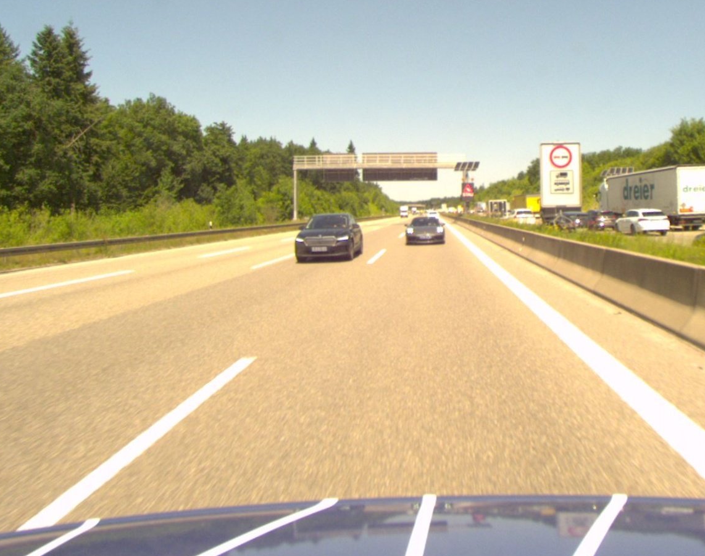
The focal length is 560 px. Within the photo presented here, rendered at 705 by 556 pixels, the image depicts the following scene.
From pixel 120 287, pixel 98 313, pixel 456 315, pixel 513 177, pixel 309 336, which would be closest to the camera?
pixel 309 336

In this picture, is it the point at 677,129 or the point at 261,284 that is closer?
the point at 261,284

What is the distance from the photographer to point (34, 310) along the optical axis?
11894mm

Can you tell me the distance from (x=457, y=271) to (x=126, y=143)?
77.7 metres

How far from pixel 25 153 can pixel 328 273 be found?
61.5 meters

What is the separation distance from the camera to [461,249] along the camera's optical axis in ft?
75.6

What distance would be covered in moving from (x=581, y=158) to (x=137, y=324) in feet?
42.8

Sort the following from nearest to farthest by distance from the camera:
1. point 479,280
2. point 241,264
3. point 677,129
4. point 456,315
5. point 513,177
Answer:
point 456,315 → point 479,280 → point 513,177 → point 241,264 → point 677,129

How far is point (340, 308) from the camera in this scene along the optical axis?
33.9ft

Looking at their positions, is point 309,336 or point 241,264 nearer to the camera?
point 309,336

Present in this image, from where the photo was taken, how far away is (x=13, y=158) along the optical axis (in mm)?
62002

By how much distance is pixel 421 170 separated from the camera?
213ft

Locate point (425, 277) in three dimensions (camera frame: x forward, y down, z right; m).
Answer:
(14.06, -0.04, 1.98)

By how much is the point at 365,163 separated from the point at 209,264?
49.2 metres

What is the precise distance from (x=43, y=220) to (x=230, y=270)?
16.9 metres

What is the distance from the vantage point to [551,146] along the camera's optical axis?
16481 mm

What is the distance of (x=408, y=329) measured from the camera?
8.09m

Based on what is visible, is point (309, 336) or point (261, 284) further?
point (261, 284)

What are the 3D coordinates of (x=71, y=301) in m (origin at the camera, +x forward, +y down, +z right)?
(13.02, 0.41, -5.74)

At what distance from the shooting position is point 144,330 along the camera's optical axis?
30.1 feet

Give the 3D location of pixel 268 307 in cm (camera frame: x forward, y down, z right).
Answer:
(1075, 50, -141)

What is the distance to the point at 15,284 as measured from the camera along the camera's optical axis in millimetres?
17224

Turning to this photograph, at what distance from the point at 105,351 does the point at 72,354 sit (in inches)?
14.7
